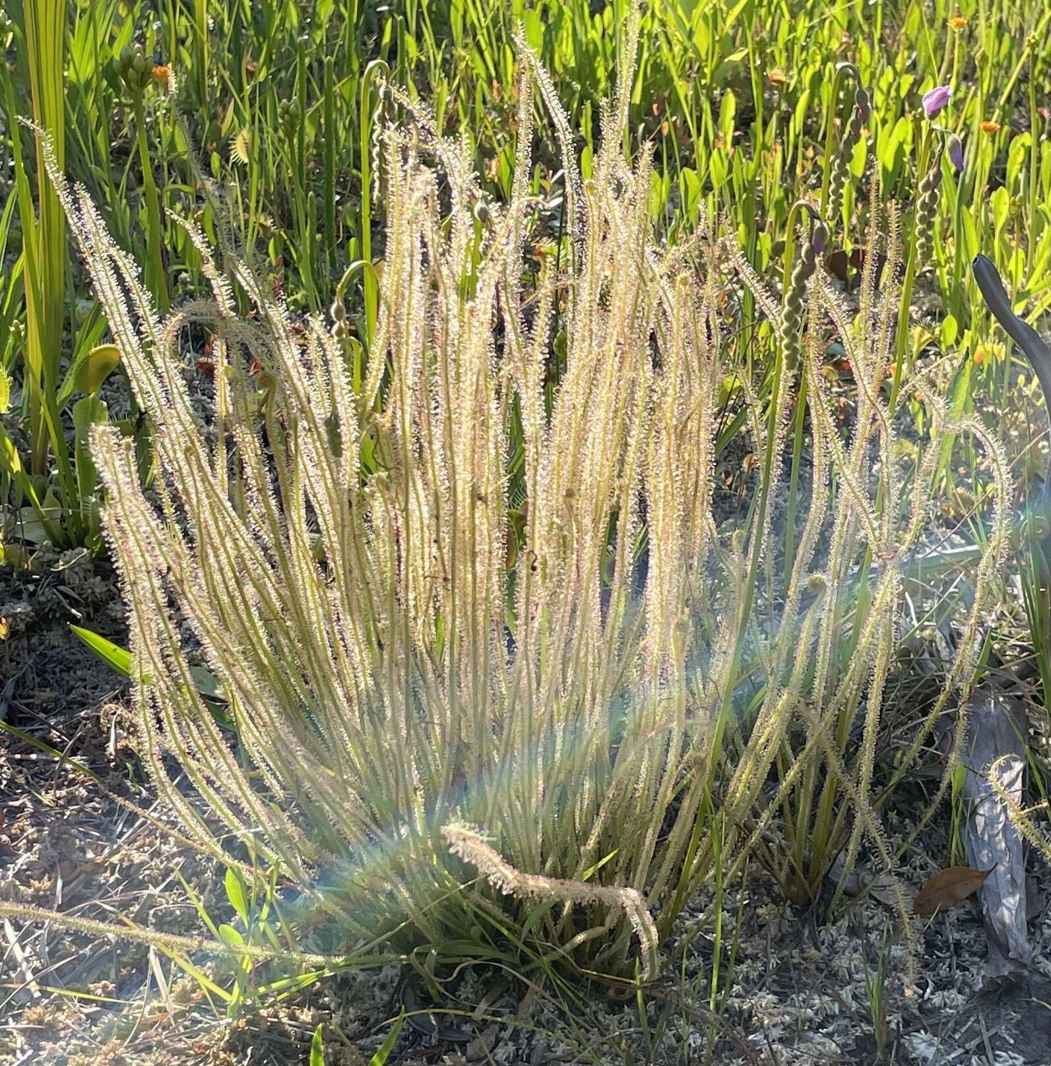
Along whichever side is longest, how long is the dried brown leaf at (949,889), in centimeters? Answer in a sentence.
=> The maximum extent of the dried brown leaf at (949,889) is roughly 3.7 cm.
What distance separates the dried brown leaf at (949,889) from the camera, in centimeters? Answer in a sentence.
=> The camera is separated from the dried brown leaf at (949,889) by 77.6 cm.
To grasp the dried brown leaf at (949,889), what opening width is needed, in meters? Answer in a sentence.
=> Measured across, the dried brown leaf at (949,889) comes to 0.016 m.
